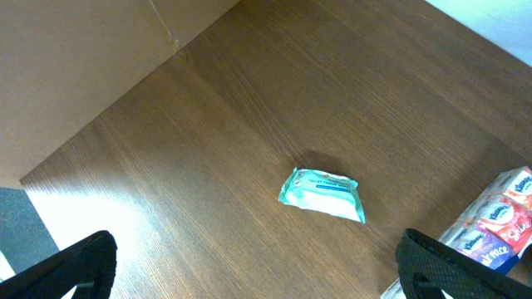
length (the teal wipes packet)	11.2 centimeters
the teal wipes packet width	5.9 centimeters
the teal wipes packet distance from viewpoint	39.0 centimeters
